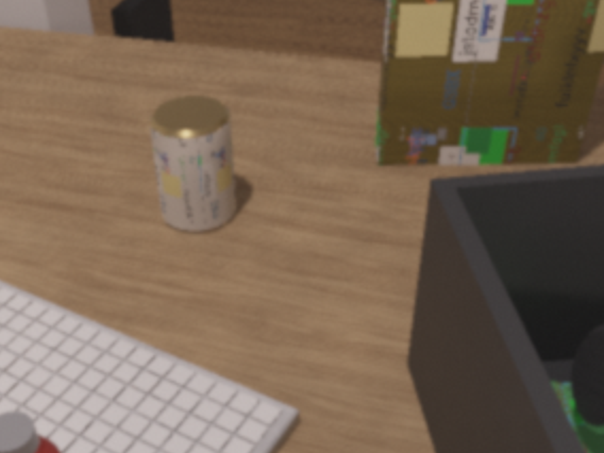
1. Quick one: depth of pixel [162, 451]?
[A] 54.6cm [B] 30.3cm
A
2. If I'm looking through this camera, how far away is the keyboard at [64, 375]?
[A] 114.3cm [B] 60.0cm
B
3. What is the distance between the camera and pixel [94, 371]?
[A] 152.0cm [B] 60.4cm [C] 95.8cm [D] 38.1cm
B
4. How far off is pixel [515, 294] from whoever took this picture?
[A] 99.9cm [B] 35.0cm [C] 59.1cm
C
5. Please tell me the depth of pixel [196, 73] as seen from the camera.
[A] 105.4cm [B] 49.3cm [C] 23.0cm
A
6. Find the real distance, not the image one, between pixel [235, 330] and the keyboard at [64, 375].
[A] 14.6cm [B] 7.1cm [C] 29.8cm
A
